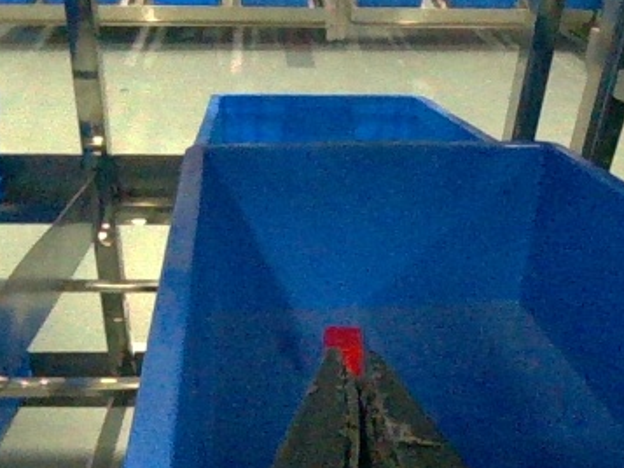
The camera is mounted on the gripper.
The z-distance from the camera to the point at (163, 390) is 290 millimetres.
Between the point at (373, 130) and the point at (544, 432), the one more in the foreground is the point at (544, 432).
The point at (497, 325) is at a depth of 688 millimetres.
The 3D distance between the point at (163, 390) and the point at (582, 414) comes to 397 millimetres.
